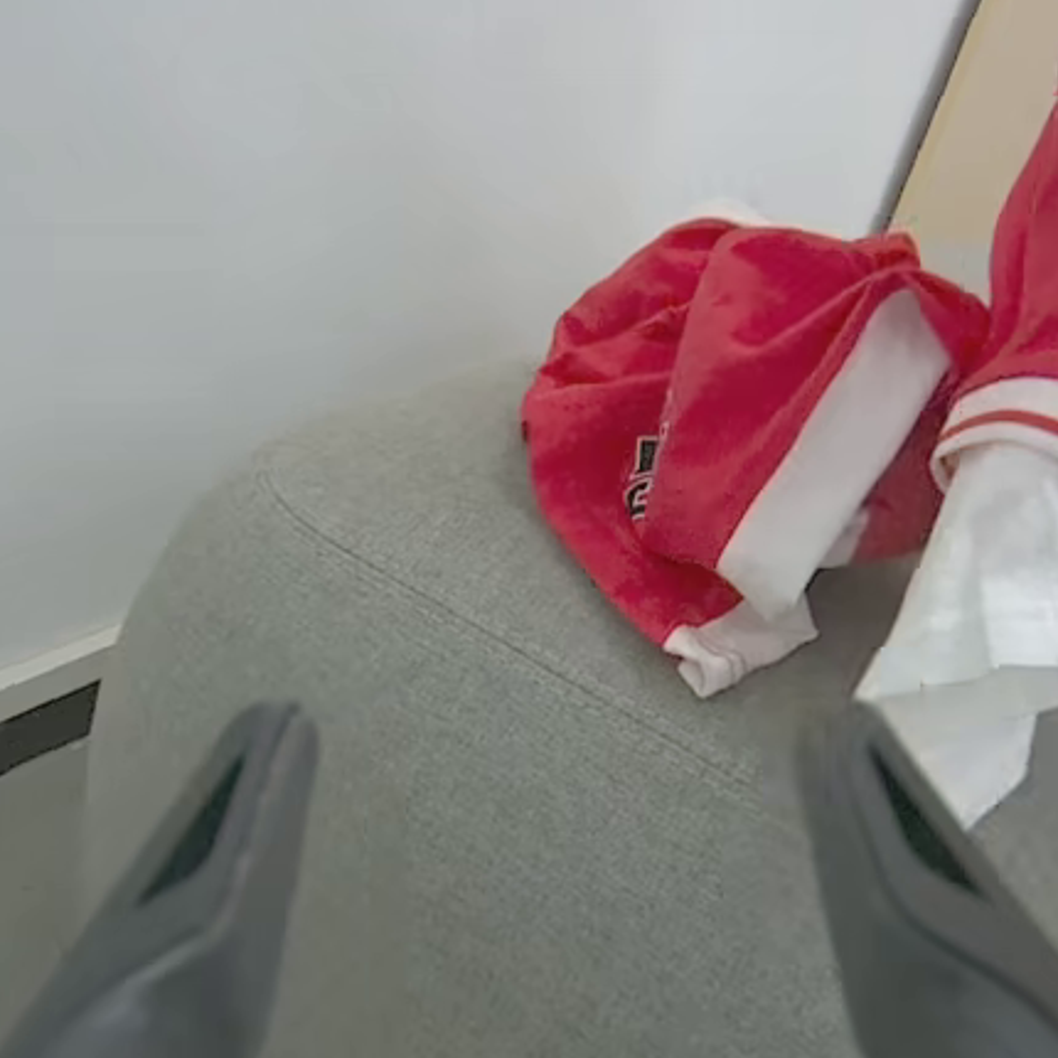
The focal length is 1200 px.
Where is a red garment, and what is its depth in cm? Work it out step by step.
Location: (739, 387)
Opposite edges: (580, 559), (928, 273)
Apparent size = √((928 − 580)² + (559 − 273)²) = 450 px
Physical size ≈ 12.9 cm
Distance from the camera = focal length × physical size / apparent size = 1200 × 12.9 / 450 = 34.4 cm
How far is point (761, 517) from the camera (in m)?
0.335
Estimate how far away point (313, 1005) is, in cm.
40.8
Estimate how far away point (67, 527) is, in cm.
65.2
